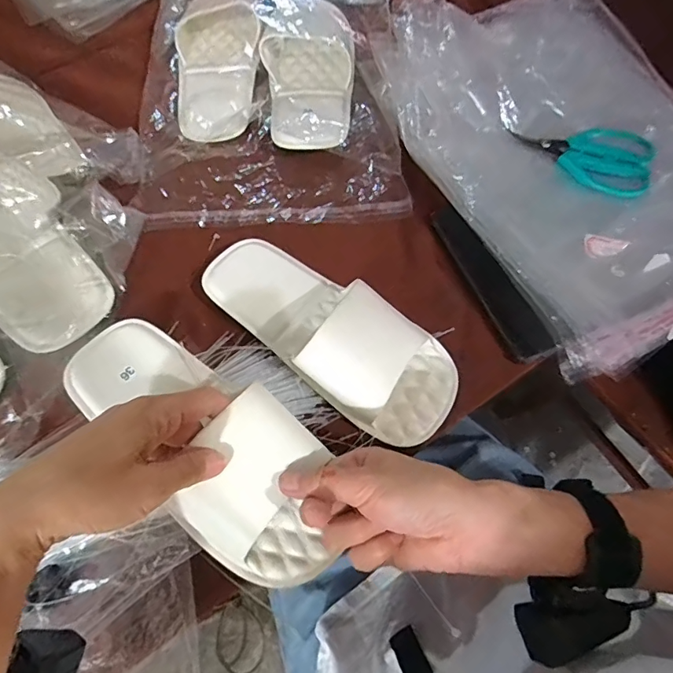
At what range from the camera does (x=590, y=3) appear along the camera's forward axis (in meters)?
0.499

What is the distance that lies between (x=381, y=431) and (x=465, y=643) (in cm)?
20.5

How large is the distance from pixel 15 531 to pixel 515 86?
21.99 inches

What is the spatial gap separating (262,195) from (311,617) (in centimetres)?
44.5

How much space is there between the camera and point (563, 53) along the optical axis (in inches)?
20.03

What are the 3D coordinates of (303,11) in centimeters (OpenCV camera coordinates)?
(-3.5, -35.1, 50.3)

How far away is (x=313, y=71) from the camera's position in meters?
0.523

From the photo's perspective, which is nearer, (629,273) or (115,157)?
(629,273)

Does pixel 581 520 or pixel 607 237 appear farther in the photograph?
pixel 607 237

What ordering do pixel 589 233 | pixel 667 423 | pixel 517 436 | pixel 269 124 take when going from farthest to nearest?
1. pixel 517 436
2. pixel 667 423
3. pixel 269 124
4. pixel 589 233

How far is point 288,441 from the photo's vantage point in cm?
30.8

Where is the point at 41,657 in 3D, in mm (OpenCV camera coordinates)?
(-152, 166, 240)

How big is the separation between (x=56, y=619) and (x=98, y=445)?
166mm

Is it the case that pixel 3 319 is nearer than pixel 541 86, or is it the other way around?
pixel 3 319

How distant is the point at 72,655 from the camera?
0.253 metres

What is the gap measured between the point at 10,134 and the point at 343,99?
320 mm

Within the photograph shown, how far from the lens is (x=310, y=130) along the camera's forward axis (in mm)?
476

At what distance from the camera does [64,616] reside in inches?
12.12

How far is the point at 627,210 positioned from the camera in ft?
1.450

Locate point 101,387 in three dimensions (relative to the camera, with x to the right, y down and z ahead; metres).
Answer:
(-0.174, 0.037, 0.345)

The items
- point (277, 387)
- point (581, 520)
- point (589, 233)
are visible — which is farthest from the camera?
point (589, 233)

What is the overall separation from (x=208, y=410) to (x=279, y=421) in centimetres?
4.7

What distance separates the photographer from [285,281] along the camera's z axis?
0.412 m
